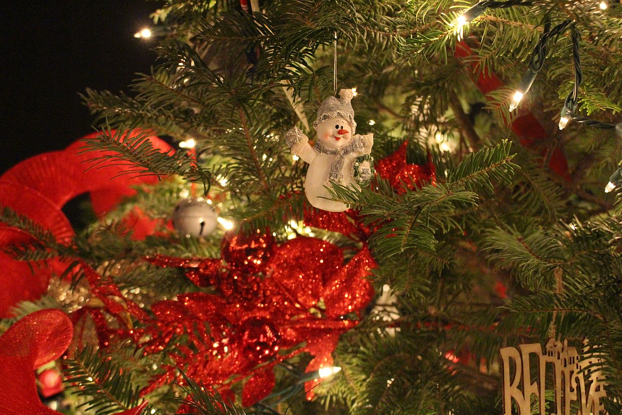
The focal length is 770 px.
How far is the snowman ornament from where the picture was taken?
[a] 239 millimetres
[b] 517 millimetres
[c] 1117 millimetres
[d] 2413 millimetres
b
How wide does the hand have to open to take the snowman ornament?
[a] 99 millimetres
[b] 30 millimetres
[c] 181 millimetres
[d] 54 millimetres
d
Before I pick it up, is the snowman's scarf wider than 50 millimetres?
[a] No
[b] Yes
a
In the real world, how wide is the snowman's knit hat?
[a] 29 millimetres
[b] 13 millimetres
[c] 64 millimetres
a
